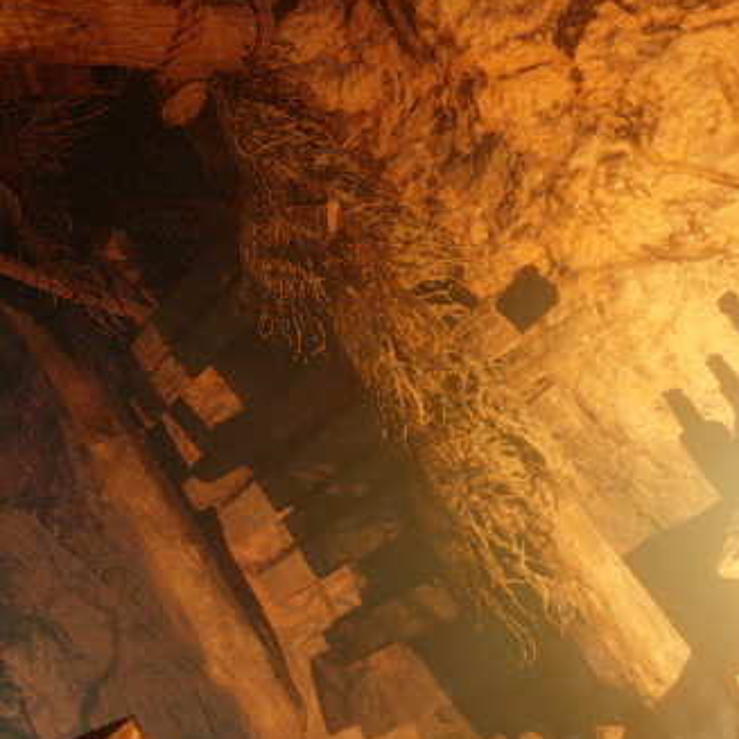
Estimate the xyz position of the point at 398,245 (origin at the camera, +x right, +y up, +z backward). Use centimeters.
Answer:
(13, 58, -328)

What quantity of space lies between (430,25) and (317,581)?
3332 millimetres

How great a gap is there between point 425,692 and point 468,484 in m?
1.99

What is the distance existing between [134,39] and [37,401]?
4.52 m

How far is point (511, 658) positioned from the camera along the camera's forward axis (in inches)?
174

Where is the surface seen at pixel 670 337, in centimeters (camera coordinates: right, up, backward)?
(137, 16, -330)

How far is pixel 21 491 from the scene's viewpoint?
266 inches

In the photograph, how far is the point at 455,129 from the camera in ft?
11.0

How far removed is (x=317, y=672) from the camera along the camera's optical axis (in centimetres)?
483

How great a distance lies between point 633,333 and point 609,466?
2.75ft

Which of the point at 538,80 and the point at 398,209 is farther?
the point at 398,209

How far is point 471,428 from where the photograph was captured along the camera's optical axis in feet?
10.6

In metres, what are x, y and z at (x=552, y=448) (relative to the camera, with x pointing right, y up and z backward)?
(0.78, -0.32, -3.12)

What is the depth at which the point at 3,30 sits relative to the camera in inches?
93.3

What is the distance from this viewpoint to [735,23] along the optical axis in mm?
2752

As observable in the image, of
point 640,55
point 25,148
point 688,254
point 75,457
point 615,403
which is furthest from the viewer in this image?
point 75,457

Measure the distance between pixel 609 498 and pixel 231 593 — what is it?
2573 millimetres

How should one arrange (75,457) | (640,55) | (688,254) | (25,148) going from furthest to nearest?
(75,457) > (25,148) > (688,254) > (640,55)

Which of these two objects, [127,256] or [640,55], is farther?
[127,256]

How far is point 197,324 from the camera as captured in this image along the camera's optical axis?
4549 millimetres

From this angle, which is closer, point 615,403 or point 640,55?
point 640,55

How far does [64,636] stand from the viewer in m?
7.75

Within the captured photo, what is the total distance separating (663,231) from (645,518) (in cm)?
165
